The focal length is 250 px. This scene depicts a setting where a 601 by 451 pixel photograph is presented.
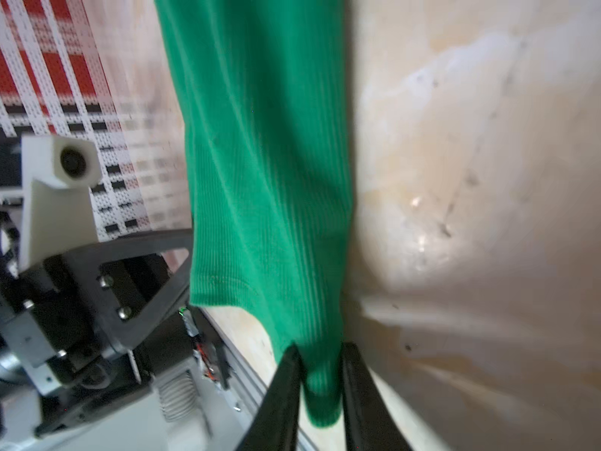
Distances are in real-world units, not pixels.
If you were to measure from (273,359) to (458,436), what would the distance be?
5.18 inches

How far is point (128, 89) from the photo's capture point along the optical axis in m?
0.337

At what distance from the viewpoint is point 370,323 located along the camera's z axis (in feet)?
0.290

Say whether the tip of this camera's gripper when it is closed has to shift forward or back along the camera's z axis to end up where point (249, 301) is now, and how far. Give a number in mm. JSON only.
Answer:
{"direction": "forward", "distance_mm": 34}

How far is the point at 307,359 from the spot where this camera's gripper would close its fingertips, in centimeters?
1.2

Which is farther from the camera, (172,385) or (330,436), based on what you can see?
(172,385)

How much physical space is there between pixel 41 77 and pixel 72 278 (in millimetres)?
523

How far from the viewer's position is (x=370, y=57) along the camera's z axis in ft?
0.193

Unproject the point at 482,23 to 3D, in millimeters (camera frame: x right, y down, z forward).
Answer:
(32, -34, 42)

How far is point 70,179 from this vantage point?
183mm

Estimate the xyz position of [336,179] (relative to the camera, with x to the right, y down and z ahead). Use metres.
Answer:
(0.011, -0.013, 0.075)

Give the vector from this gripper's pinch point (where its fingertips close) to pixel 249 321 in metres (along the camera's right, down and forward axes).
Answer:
(-0.044, 0.020, 0.104)

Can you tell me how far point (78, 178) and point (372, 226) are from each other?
21.1cm

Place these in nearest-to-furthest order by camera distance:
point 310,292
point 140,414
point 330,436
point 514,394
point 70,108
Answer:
1. point 514,394
2. point 310,292
3. point 330,436
4. point 70,108
5. point 140,414

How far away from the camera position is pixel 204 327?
31.2 cm

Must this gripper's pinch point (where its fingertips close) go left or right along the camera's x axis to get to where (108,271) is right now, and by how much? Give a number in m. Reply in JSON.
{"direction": "left", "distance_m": 0.126}

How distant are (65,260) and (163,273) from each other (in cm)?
5.6

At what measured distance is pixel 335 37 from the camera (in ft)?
0.199

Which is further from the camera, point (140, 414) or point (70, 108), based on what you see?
point (140, 414)

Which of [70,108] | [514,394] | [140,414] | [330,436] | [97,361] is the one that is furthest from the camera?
[140,414]

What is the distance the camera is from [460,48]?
45 mm

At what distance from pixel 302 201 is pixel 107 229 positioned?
25.02 inches

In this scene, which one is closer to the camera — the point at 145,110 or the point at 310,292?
the point at 310,292

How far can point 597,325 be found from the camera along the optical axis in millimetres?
40

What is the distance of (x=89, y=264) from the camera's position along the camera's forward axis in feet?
0.538

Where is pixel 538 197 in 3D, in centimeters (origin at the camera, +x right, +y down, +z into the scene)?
(4.3, -0.5, 4.2)

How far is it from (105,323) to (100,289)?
19 mm
